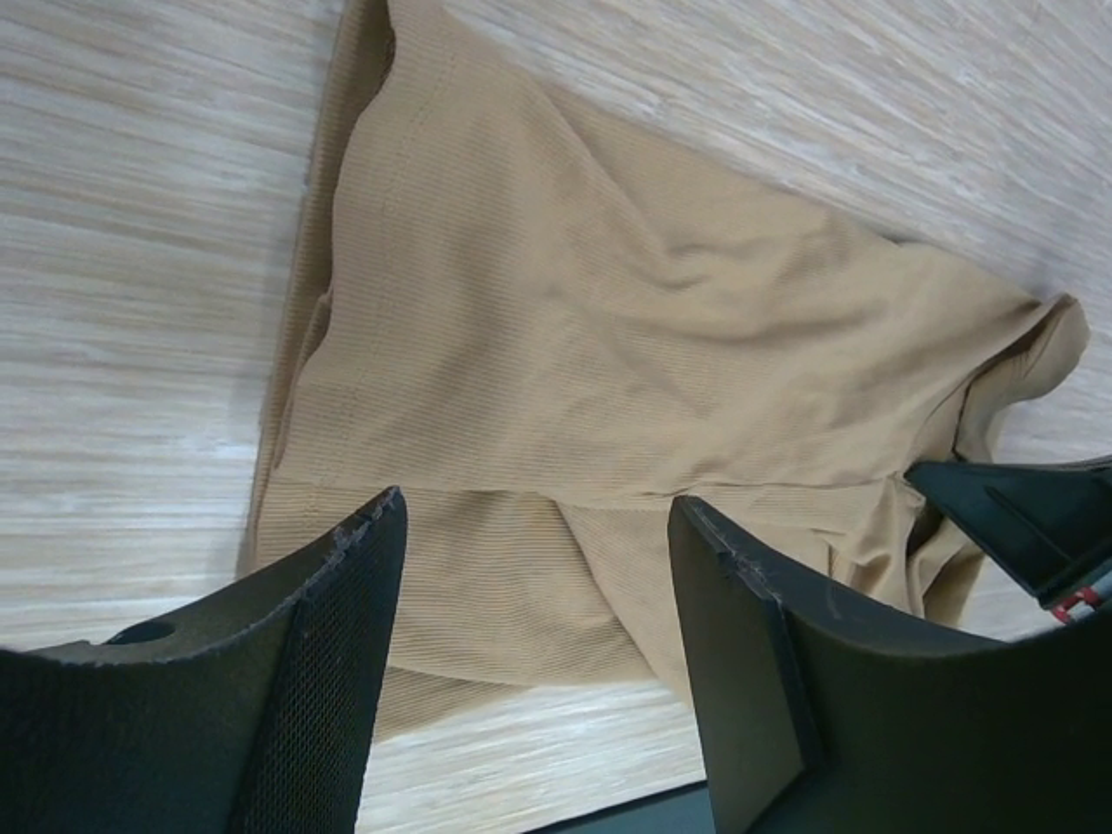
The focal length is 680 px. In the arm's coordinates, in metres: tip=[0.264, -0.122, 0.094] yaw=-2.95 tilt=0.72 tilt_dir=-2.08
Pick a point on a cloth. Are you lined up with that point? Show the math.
Cloth: at (562, 325)
Spot straight below the gripper: (418, 403)
Offset right in the picture ≈ 0.053 m
Offset up in the picture ≈ 0.019 m
Picture right, in the arm's axes = (cos(yaw), sin(yaw)) = (cos(-2.95), sin(-2.95)) = (-0.982, -0.190)
Picture up, in the arm's axes = (-sin(yaw), cos(yaw)) = (0.190, -0.982)
Move = offset right × picture right + offset up × picture up = 0.053 × (-0.982, -0.190) + 0.019 × (0.190, -0.982) = (-0.048, -0.029) m
Goal = tip + move = (0.264, -0.122) + (-0.048, -0.029) = (0.216, -0.151) m
Length of the move = √((-0.048)² + (-0.029)²) = 0.056 m
Lined up (within 0.02 m)? 0.056 ≥ 0.02, so no
